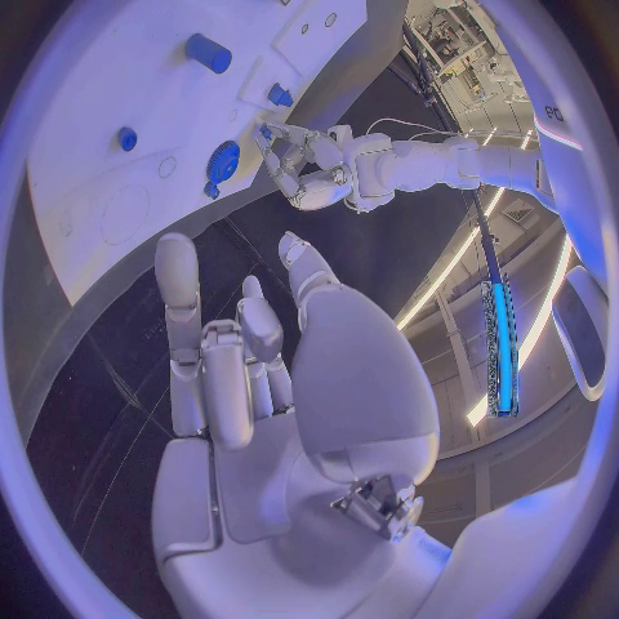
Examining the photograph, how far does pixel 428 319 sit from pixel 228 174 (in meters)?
3.093

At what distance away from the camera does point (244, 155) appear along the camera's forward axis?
0.856 ft

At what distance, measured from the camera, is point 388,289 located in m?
1.052

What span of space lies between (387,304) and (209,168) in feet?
3.795

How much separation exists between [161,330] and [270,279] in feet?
2.023

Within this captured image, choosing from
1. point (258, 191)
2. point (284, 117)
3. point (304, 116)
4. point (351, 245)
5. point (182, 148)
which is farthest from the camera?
point (351, 245)

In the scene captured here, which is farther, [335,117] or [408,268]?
[408,268]

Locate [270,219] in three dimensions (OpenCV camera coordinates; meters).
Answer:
(-0.180, -0.385, 0.885)

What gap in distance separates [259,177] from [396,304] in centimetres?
106.3

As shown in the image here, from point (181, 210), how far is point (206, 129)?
10.9 cm

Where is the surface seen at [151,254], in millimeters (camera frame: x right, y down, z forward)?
(-237, -67, 205)

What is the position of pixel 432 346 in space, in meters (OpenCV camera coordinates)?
(1.996, 0.466, 2.229)

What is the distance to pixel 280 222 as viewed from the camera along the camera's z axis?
892 mm

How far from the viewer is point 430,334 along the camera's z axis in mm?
2323

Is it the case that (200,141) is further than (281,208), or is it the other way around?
(281,208)

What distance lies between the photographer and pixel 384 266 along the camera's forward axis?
97.8 centimetres

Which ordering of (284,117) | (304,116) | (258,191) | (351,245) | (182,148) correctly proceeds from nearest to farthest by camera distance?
1. (182,148)
2. (284,117)
3. (304,116)
4. (258,191)
5. (351,245)

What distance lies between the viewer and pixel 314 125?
1.327 feet

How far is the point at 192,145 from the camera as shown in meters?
0.146

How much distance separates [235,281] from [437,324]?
2837 millimetres

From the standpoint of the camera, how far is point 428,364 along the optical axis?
222.2 cm

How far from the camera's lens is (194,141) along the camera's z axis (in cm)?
14.3

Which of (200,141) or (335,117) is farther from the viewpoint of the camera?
(335,117)
